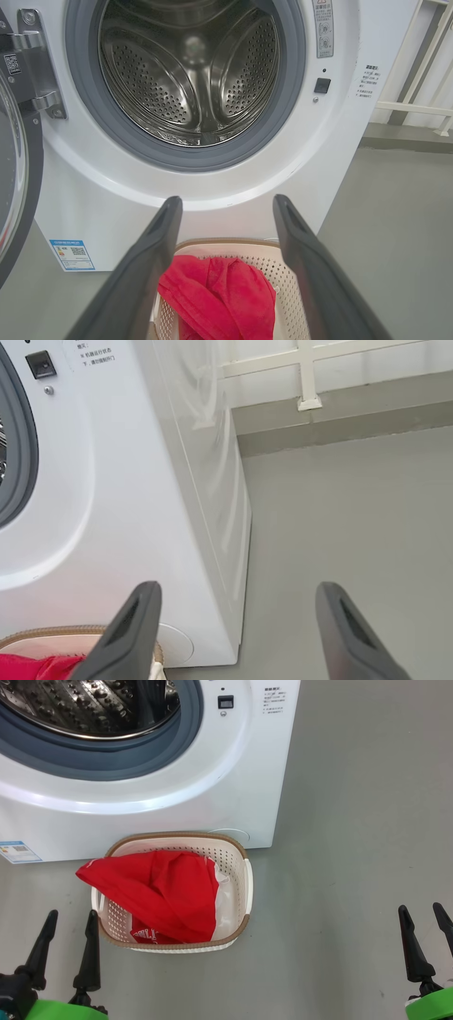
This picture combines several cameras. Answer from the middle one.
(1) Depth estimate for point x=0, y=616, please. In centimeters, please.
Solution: Roughly 54.7 cm.
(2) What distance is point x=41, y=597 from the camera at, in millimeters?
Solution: Roughly 514 mm.
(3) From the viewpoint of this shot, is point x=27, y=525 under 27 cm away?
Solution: No.
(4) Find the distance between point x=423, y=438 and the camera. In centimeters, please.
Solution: Roughly 110.0 cm.
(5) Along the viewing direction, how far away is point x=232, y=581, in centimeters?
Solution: Roughly 61.2 cm.
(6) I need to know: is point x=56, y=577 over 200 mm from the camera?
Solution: Yes.
